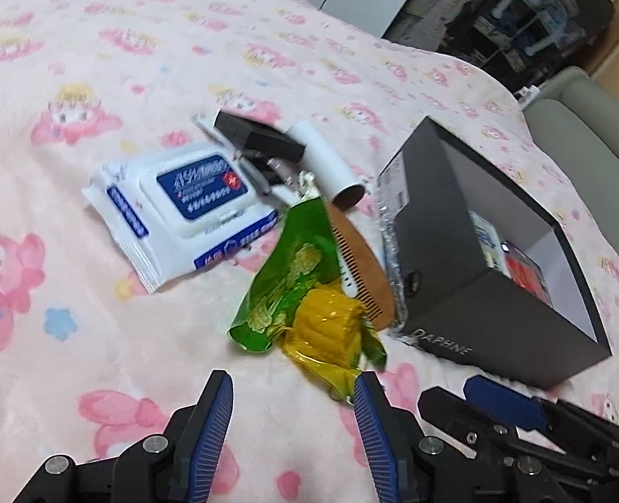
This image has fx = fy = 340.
Question: Estimate the real-world distance between the snack bag at [297, 298] and the box at [486, 309]. Give it in millimetres. Use a full sentence.
Answer: The distance separating the snack bag at [297, 298] and the box at [486, 309] is roughly 143 mm.

Question: Is the separation between the snack bag at [297, 298] and the camera under 90 mm?
Answer: No

Question: At what distance from the camera does the box at [486, 309] appear? Give it in millimetres. Use a full sentence.
Answer: Relative to the camera, the box at [486, 309] sits at a depth of 232 mm.

